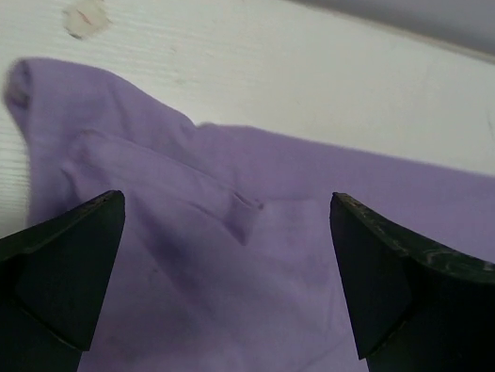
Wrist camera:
Q: pointing line of jaws within 5 centimetres of the purple cloth at (227, 278)
Reply YES or NO.
A: NO
Q: So how far away from us is the purple cloth at (227, 278) in this picture? Round it. Write numbers in words.
A: Twenty-four centimetres
